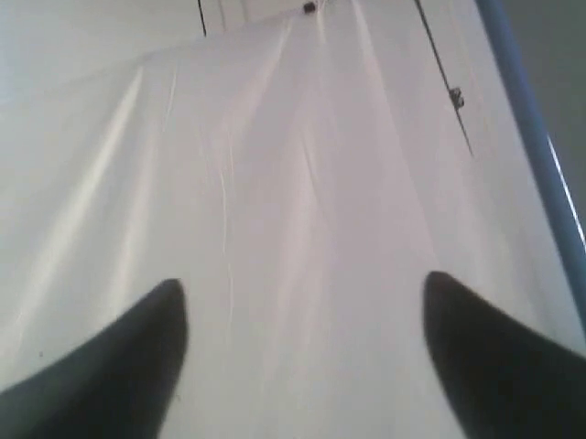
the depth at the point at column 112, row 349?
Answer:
8.1 cm
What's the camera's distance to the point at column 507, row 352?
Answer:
8.4 cm
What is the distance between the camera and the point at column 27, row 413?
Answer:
6.1 cm
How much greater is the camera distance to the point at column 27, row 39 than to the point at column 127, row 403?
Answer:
69.9 cm
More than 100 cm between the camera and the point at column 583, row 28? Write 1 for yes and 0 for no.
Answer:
0
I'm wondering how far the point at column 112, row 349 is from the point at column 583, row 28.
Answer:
72.0 cm
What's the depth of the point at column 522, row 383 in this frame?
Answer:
7.1 cm
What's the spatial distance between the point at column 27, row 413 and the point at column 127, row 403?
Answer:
2.7 cm
